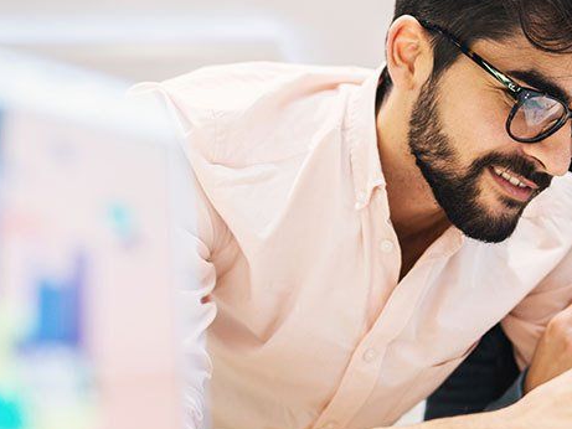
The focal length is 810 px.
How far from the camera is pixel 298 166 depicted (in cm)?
128

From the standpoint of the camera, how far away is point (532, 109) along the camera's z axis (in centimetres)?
125

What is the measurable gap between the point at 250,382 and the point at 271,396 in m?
0.04

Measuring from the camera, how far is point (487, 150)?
4.25 ft

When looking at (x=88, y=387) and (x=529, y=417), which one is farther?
(x=529, y=417)

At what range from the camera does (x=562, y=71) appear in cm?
125

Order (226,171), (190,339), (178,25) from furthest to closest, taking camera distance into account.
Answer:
(178,25)
(226,171)
(190,339)

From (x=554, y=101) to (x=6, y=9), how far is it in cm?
480

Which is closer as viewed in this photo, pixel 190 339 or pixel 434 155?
pixel 190 339

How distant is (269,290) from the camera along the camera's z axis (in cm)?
129

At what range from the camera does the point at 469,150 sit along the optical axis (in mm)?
1313

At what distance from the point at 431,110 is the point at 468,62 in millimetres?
108

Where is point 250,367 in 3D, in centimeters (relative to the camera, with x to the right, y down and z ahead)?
(-5, 25, 137)

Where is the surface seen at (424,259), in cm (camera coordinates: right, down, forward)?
(22, 7, 129)

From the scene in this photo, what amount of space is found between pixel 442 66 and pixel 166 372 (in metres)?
1.10

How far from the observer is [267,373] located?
4.47 ft

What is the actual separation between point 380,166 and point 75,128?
0.92m

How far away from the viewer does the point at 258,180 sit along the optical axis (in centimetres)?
125

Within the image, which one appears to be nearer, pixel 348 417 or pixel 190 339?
pixel 190 339

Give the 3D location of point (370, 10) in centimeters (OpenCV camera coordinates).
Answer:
(52, -123, 493)

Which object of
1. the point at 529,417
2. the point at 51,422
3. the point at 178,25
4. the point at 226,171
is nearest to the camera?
the point at 51,422

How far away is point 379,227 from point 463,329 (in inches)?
8.9

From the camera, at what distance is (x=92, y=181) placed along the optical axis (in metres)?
0.40
